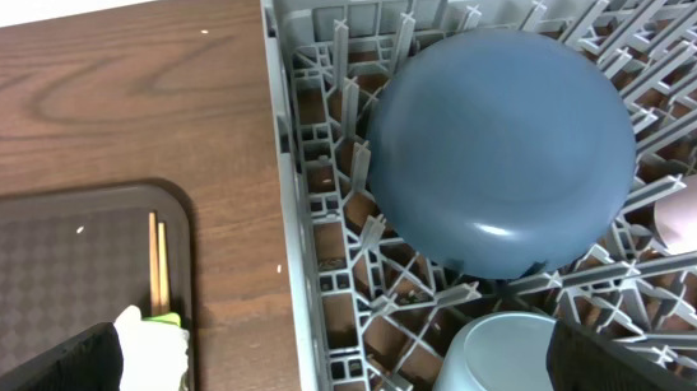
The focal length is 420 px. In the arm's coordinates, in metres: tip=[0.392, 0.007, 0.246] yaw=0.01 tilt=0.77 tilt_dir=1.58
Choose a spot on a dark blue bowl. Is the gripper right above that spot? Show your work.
Dark blue bowl: at (501, 131)
Spot straight below the gripper: (338, 354)
Gap right in the image ≈ 0.110 m
Gap up in the image ≈ 0.144 m
Image right, in the arm's axes = (cos(yaw), sin(yaw)) = (cos(0.01), sin(0.01)) = (1.000, 0.010)
Image up, in the arm's axes = (-sin(yaw), cos(yaw)) = (-0.010, 1.000)
Move = gap right · image right + gap up · image up = 0.110 · (1.000, 0.010) + 0.144 · (-0.010, 1.000) = (0.109, 0.145) m
Goal = tip + move = (0.392, 0.007) + (0.109, 0.145) = (0.501, 0.152) m
Length of the move = √(0.109² + 0.145²) = 0.181 m
Lined up (within 0.02 m)? 0.181 ≥ 0.02, so no
